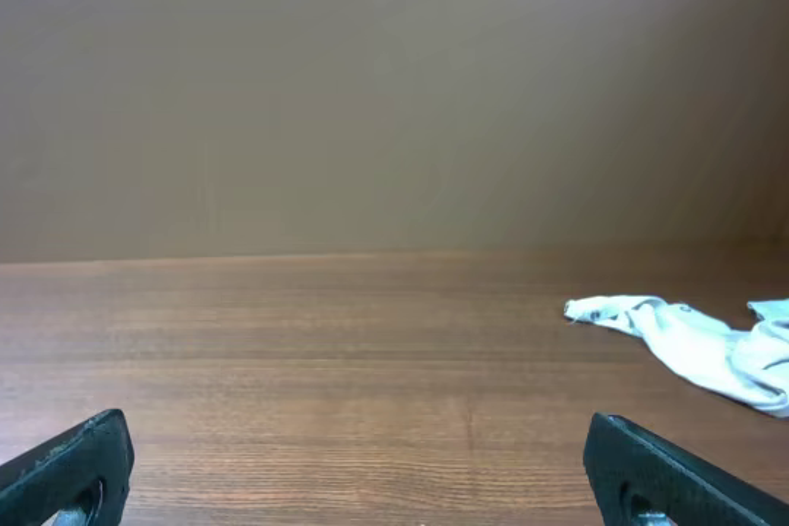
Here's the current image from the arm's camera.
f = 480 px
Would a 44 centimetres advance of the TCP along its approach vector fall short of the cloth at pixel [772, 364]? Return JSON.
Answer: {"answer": false}
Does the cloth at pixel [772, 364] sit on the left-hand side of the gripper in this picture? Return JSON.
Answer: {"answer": false}
